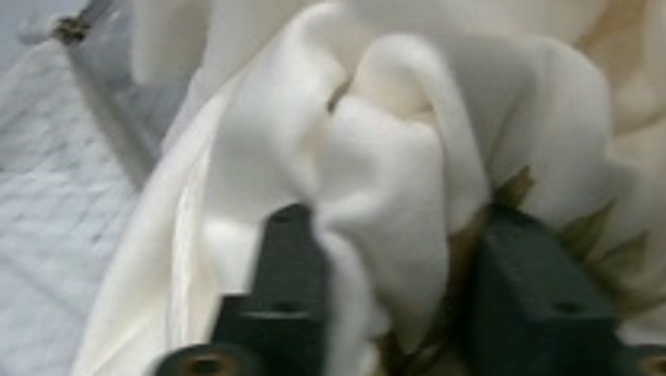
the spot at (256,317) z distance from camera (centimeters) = 7
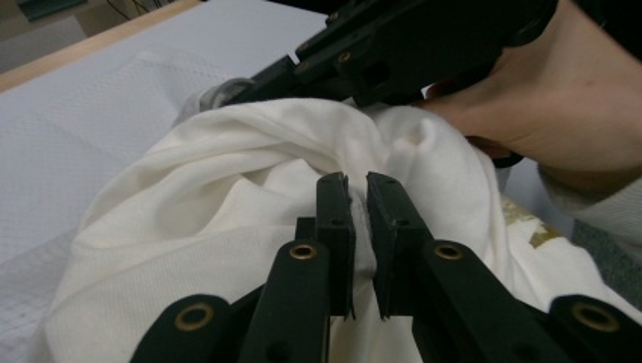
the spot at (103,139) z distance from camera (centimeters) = 27
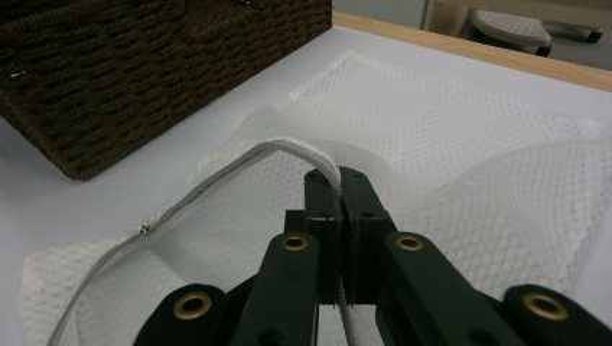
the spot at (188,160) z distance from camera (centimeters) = 27
